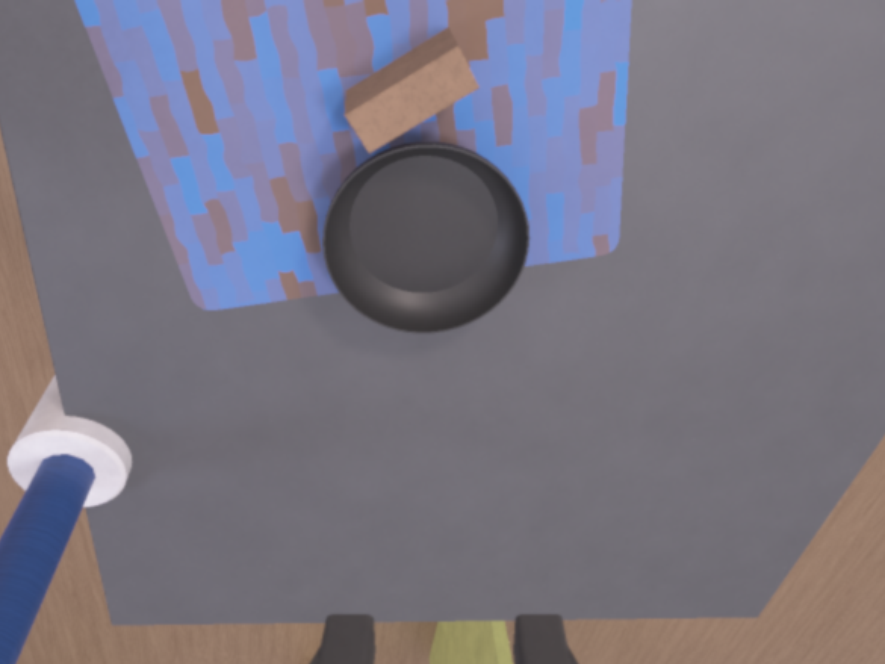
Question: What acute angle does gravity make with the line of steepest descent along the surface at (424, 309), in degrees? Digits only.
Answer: 38

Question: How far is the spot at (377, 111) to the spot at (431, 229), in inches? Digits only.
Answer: 5

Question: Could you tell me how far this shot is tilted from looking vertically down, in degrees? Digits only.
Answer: 34

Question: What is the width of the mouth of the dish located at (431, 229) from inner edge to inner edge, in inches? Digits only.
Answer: 6

